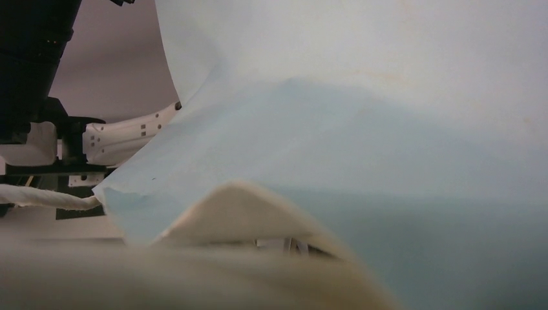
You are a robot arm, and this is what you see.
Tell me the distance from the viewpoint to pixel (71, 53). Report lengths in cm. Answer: around 54.2 cm
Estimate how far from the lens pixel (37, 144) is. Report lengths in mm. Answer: around 333 mm
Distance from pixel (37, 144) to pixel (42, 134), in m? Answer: around 0.015 m
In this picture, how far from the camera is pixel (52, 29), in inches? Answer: around 7.0 in
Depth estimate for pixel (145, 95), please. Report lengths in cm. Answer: around 64.1 cm
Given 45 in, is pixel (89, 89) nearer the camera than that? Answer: yes
